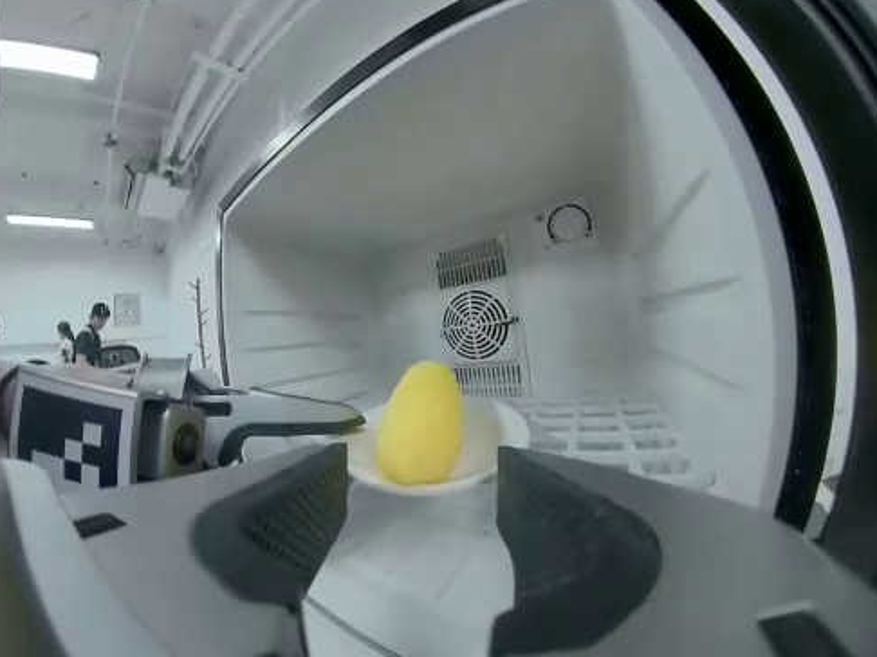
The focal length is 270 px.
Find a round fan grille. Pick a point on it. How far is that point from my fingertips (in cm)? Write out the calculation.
Where the fingertips would meet: pixel (399, 441), depth ≈ 10.7 cm
Round fan grille: pixel (475, 325), depth ≈ 31.4 cm
Ahead = object depth - fingertip depth = 31.4 - 10.7 = 20.7 cm
Right of the fingertips ≈ 7.6 cm
Down from the fingertips ≈ -3.8 cm
Distance = √(ahead² + right² + down²) = √(20.7² + 7.6² + (-3.8)²) = 22.4 cm
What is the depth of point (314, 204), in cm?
25.9
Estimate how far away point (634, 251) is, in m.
0.202
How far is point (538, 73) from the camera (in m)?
0.124
